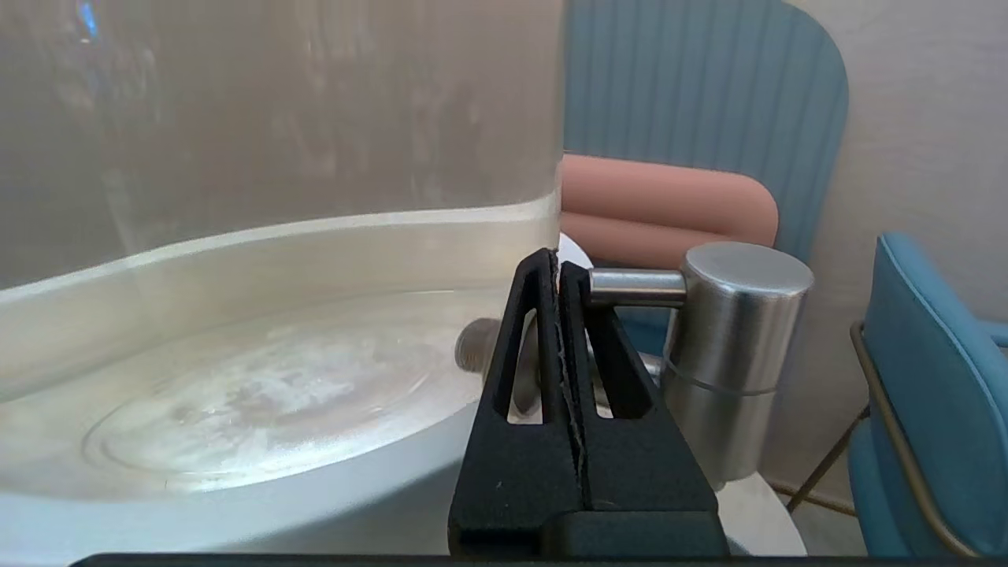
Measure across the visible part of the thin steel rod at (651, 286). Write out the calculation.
Physical size ≈ 2.4 cm
Edge pixels: (590, 286), (686, 287)
Apparent size = √((686 − 590)² + (287 − 286)²) = 96 px
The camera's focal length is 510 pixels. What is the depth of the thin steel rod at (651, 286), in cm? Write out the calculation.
Distance from the camera = focal length × physical size ÷ apparent size = 510 × 2.4 ÷ 96 = 12.8 cm
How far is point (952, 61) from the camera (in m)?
0.798
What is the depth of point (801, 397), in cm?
116.5
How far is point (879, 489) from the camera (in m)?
0.866
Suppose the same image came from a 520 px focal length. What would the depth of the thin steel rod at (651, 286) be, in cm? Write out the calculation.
Distance from the camera = focal length × physical size ÷ apparent size = 520 × 2.4 ÷ 96 = 13.0 cm
